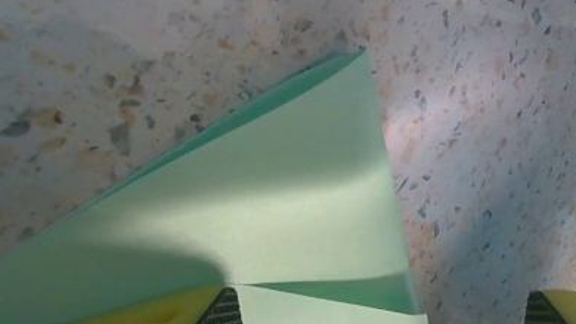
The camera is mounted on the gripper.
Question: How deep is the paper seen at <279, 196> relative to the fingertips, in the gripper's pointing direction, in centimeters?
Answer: 1.1 centimeters

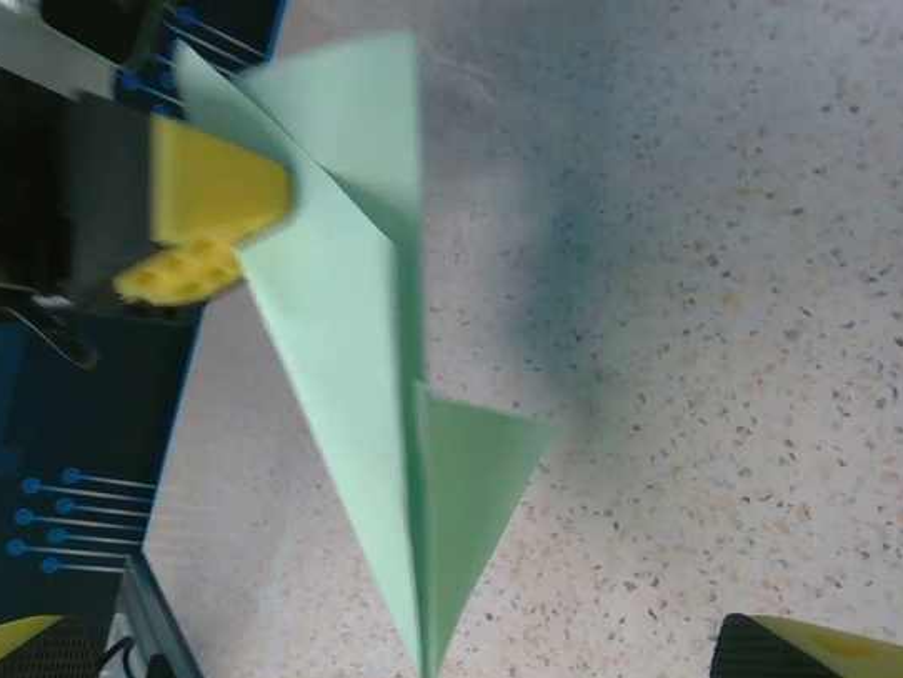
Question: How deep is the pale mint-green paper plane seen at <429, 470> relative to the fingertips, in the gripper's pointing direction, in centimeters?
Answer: 8.7 centimeters

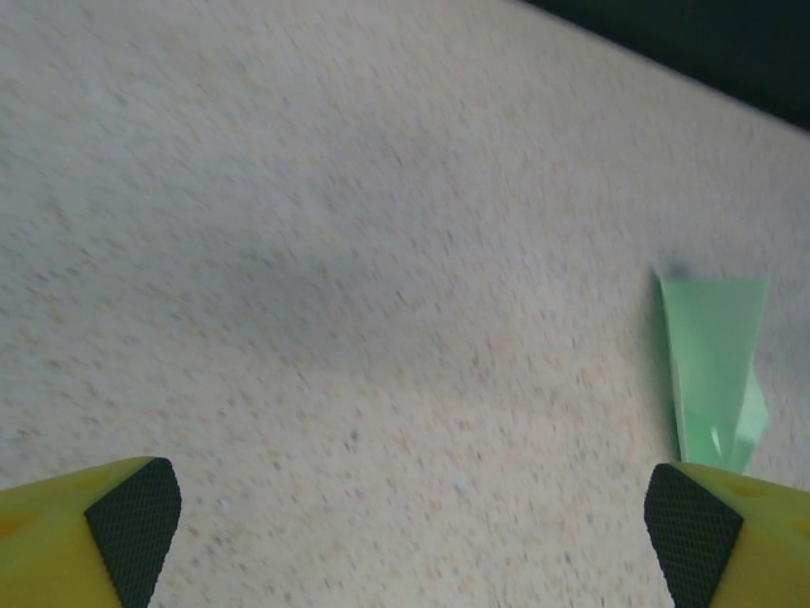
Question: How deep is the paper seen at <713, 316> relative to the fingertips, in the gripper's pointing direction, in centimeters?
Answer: 24.5 centimeters

